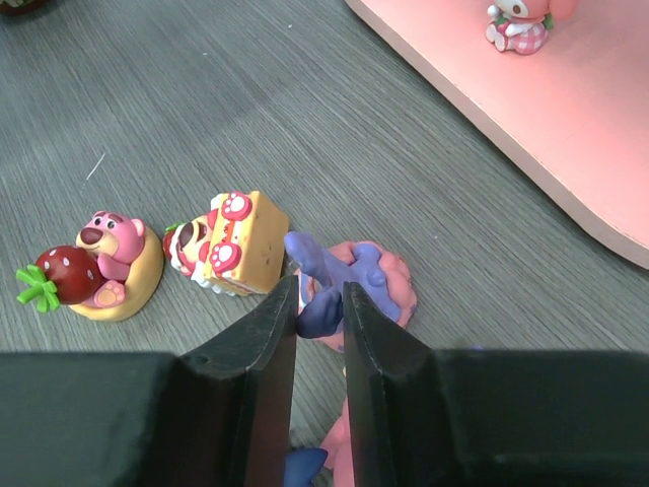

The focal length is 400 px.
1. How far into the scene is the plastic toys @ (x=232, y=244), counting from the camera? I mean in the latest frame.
About 191mm from the camera.
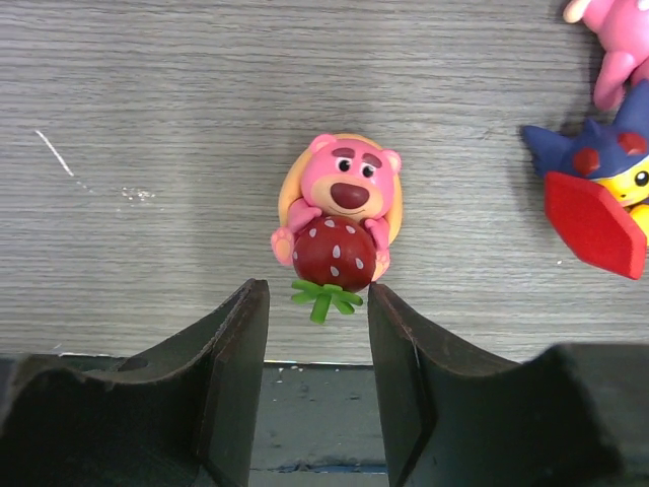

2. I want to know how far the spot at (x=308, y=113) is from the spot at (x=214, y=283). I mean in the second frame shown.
About 91mm.
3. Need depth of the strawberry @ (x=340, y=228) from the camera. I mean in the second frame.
Maybe 139mm.
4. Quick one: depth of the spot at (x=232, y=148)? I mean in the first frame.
It's about 275mm away.
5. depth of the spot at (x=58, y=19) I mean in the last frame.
165mm.
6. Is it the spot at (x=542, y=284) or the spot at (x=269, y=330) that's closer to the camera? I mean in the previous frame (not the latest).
The spot at (x=269, y=330) is in front.
